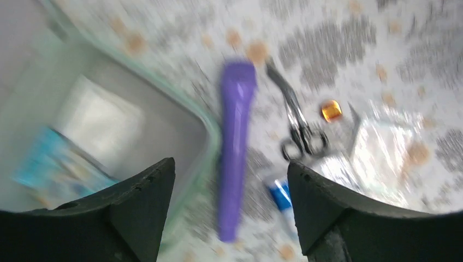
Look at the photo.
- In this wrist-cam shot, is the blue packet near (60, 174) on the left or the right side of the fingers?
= left
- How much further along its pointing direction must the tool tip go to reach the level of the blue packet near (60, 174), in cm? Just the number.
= 8.0
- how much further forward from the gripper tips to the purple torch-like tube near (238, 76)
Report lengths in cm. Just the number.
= 15.4
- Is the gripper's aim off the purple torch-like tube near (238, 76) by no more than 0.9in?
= Nope.
